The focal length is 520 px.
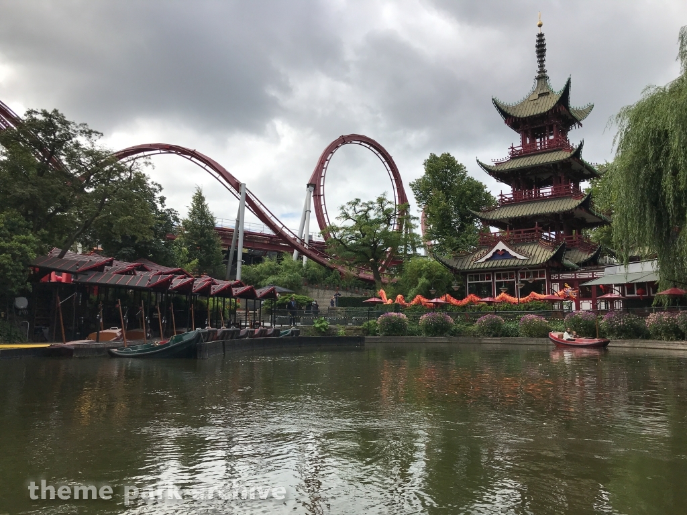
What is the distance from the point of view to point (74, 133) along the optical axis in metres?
23.2

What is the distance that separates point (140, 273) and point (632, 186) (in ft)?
70.7

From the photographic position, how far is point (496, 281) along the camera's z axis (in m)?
41.6

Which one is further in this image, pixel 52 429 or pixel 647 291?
pixel 647 291

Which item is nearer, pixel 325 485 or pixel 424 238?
pixel 325 485

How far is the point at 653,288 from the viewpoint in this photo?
3166 cm

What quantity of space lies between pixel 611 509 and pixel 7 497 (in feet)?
17.8

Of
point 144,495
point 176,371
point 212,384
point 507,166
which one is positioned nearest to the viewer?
point 144,495

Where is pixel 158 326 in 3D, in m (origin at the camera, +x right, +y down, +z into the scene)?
(-10.04, 3.77, 28.33)

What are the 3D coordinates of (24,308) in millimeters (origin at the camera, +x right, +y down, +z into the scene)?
(-13366, 2150, 21844)

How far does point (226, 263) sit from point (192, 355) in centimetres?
4370

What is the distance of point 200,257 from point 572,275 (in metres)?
31.8

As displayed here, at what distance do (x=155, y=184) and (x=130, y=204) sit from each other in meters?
4.25

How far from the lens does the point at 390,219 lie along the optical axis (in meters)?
44.4

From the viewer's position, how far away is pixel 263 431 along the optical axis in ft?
24.1

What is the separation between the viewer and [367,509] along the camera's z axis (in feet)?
15.0

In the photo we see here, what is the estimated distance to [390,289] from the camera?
44.2 meters

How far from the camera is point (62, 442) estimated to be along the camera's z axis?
670cm

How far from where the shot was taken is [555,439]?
6.85 m

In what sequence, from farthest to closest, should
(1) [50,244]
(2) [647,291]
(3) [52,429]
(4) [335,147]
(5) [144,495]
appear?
(4) [335,147] → (2) [647,291] → (1) [50,244] → (3) [52,429] → (5) [144,495]

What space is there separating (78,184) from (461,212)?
3548 centimetres

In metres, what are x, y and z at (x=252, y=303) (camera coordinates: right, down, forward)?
(-8.64, 4.37, 49.56)

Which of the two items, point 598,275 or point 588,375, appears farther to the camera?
point 598,275
